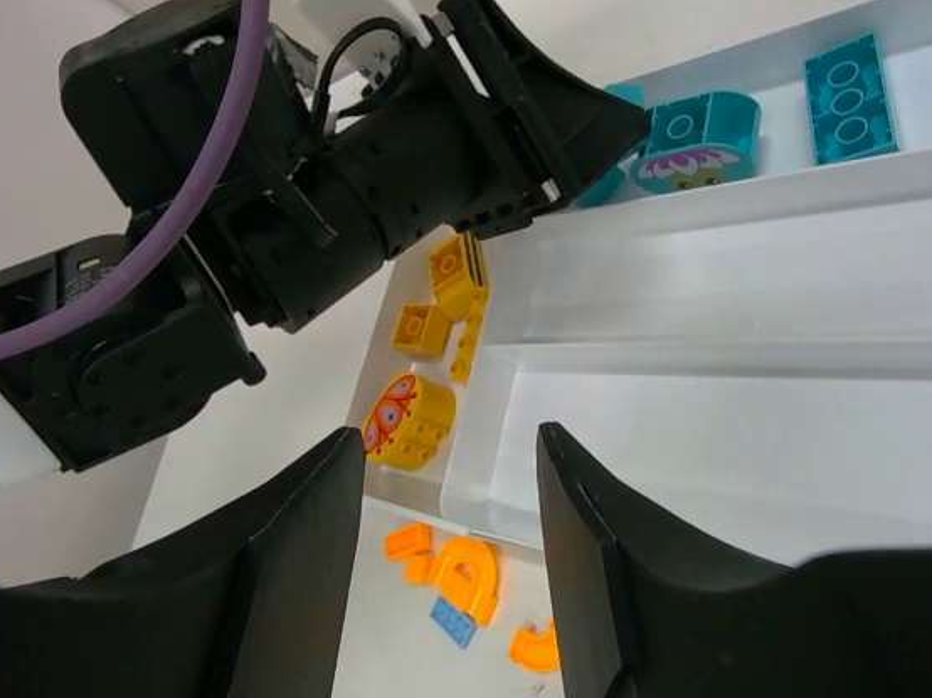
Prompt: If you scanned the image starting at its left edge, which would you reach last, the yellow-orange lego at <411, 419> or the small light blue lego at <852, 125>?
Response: the small light blue lego

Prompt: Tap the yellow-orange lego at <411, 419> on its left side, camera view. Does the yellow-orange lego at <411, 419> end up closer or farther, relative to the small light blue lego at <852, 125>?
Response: closer

